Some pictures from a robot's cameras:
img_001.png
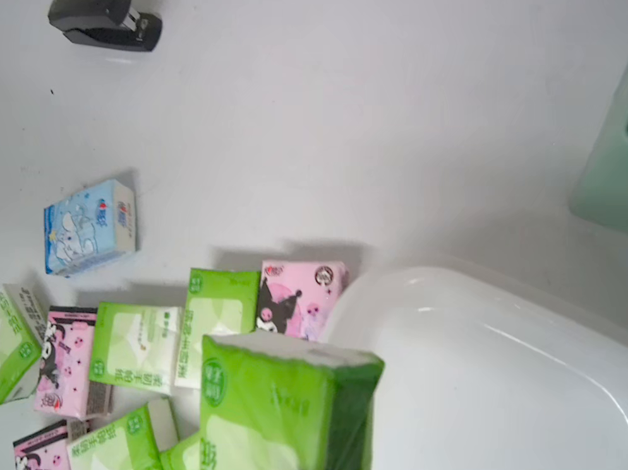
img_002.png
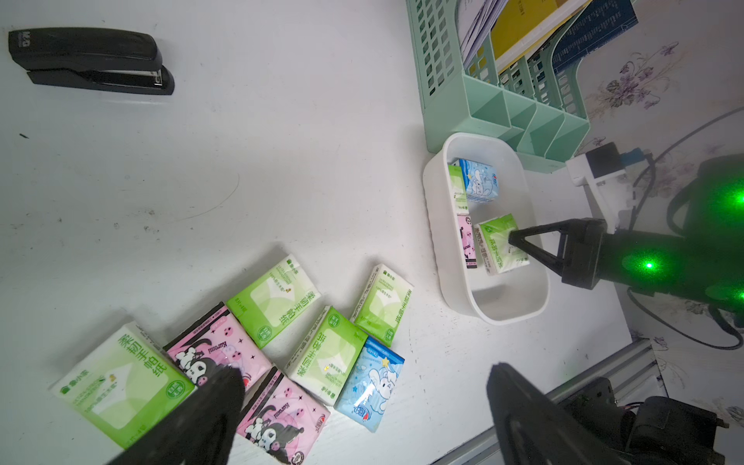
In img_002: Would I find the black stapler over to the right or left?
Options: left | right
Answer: left
